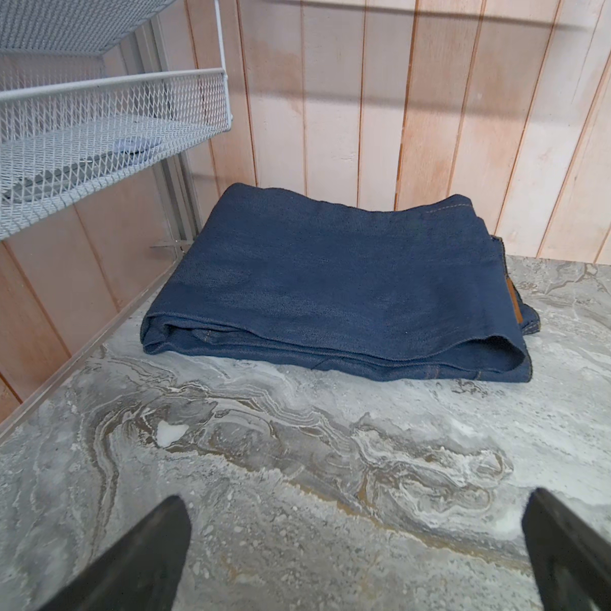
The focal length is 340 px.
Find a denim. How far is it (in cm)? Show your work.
Pixel: (316, 285)
Opposite edges: (172, 275), (510, 293)
Apparent size = √((510 − 172)² + (293 − 275)²) = 338 px
Physical size ≈ 30.4 cm
Depth = focal length × physical size ÷ apparent size = 340 × 30.4 ÷ 338 = 30.6 cm
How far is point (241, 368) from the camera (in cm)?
28.3
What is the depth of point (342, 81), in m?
0.389
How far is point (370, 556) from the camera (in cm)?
18.0
